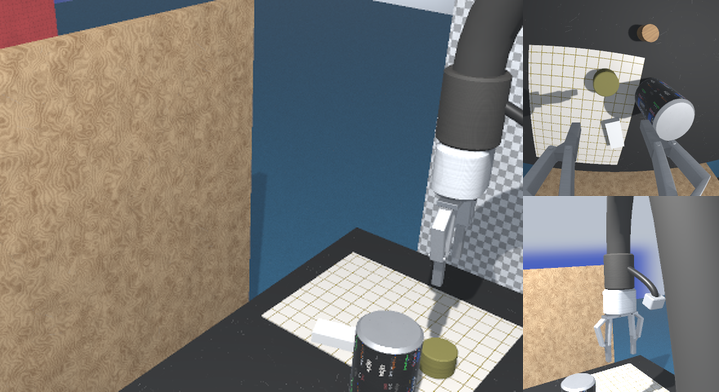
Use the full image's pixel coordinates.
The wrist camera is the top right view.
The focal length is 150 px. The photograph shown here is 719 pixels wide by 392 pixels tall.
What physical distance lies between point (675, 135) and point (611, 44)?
0.188 metres

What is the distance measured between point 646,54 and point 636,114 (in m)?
0.128

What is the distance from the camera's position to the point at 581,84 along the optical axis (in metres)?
0.272

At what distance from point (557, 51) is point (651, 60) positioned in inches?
7.08

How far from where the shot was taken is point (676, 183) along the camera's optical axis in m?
0.643

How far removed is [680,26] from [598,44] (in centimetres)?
16.9

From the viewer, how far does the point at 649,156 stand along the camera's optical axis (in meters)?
0.387

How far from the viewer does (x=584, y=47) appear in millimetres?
248

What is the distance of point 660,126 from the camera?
8.08 inches

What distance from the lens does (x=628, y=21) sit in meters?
0.243

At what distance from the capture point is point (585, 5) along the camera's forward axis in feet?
0.716

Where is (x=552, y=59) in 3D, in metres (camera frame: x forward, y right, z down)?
(0.242, -0.123, -0.072)

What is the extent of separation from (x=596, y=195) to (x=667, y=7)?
2.219ft

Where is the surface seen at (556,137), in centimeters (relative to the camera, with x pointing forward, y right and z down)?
(31.0, -14.9, 9.2)

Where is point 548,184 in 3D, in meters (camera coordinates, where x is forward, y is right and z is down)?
(0.508, -0.300, 0.381)

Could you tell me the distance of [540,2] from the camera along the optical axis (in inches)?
7.74

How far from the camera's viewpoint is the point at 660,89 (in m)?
0.235
